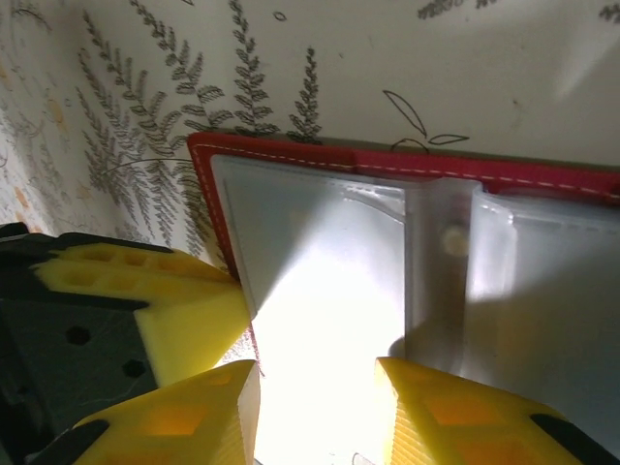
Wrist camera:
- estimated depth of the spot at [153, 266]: 13 cm
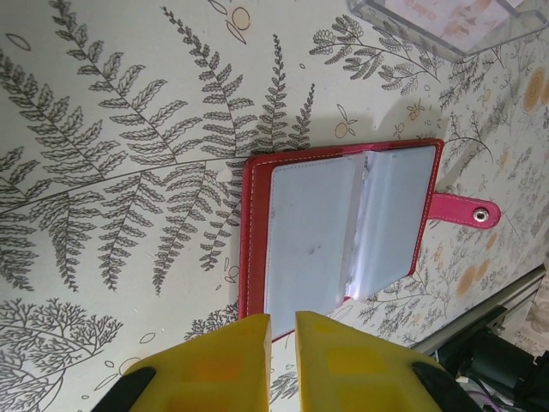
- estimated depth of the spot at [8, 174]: 9 cm
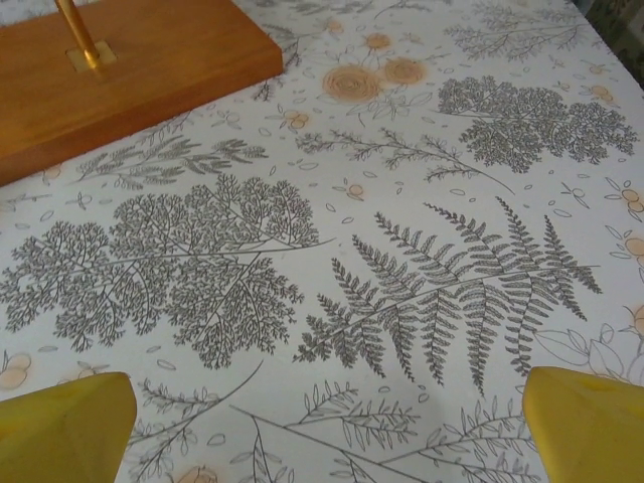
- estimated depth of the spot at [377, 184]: 23 cm
